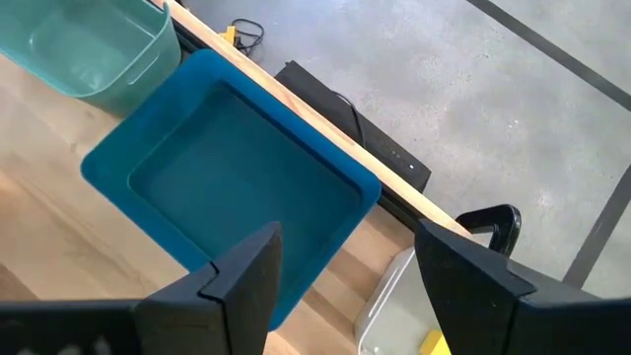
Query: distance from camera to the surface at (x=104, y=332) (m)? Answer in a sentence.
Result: The camera is separated from the surface at (x=104, y=332) by 0.037 m.
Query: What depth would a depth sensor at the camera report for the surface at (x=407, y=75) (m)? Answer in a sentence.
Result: The photo places the surface at (x=407, y=75) at a depth of 1.403 m.
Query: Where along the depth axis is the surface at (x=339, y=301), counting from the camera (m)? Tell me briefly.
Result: The surface at (x=339, y=301) is at a depth of 0.364 m.
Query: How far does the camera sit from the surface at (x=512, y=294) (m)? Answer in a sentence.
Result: The distance between the lens and the surface at (x=512, y=294) is 0.060 m.
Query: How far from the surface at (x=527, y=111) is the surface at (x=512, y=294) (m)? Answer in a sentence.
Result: The actual distance between the surface at (x=512, y=294) and the surface at (x=527, y=111) is close to 1.630 m.
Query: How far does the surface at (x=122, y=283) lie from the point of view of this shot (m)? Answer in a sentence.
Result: Relative to the camera, the surface at (x=122, y=283) sits at a depth of 0.351 m.
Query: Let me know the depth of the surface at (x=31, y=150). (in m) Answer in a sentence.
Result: The photo places the surface at (x=31, y=150) at a depth of 0.379 m.
